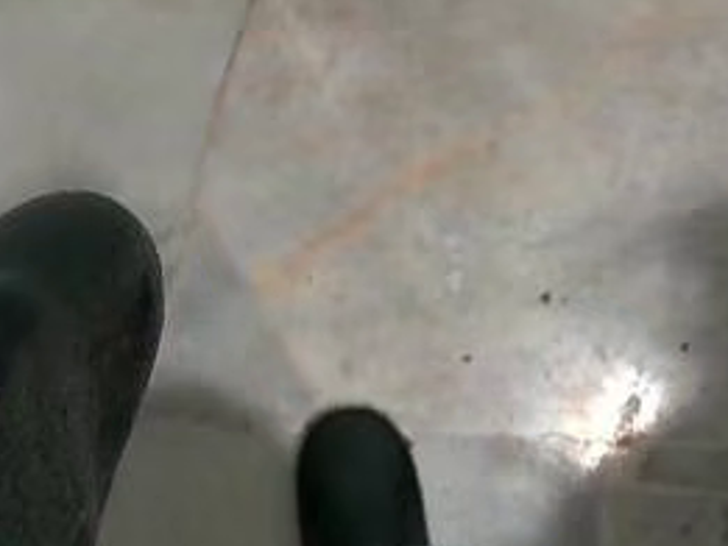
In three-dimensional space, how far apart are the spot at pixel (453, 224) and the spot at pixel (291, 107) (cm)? 12.1
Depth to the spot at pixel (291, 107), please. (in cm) 68.1
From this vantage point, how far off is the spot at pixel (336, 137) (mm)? 681
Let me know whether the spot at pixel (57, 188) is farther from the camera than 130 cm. Nope
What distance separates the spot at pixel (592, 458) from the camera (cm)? 66.7
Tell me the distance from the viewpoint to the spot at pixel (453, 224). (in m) 0.679
